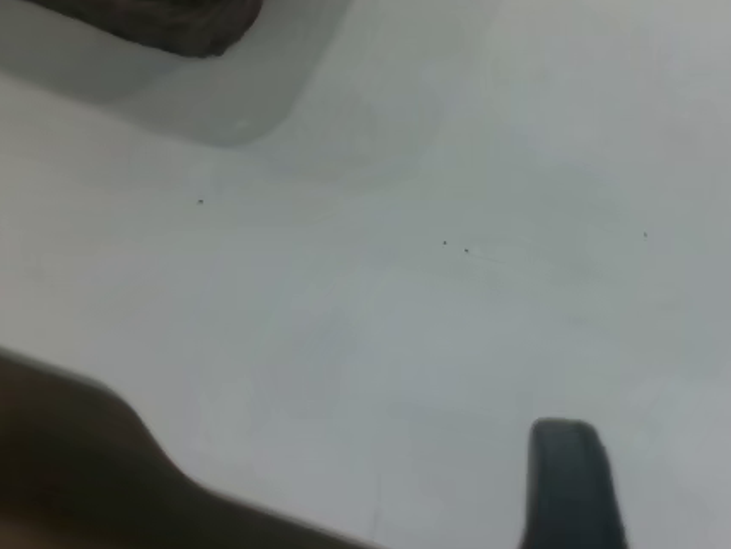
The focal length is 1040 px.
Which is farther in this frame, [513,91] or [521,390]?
[513,91]

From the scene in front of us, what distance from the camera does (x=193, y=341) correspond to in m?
0.428

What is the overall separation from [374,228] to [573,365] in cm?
10.1

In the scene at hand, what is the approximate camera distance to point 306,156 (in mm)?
458

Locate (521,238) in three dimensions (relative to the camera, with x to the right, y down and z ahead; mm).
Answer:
(67, -15, 445)

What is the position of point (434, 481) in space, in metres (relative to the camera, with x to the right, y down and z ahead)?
(0.027, 0.081, 0.409)

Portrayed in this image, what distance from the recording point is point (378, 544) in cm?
40.1

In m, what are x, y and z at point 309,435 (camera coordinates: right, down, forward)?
(-0.022, 0.064, 0.415)

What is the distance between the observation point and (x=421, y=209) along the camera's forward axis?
0.449 meters

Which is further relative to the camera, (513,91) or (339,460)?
(513,91)

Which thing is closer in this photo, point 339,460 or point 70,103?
point 339,460

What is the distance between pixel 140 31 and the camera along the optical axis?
1.438ft

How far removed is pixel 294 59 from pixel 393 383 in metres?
0.159

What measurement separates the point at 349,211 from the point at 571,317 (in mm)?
105

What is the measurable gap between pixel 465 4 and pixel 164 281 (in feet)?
0.628

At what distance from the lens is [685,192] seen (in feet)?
1.490

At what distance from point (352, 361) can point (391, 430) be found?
3.2 cm

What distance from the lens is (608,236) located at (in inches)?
17.56

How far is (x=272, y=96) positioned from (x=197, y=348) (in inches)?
4.75

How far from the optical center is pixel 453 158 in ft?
1.503

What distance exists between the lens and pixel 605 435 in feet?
1.365
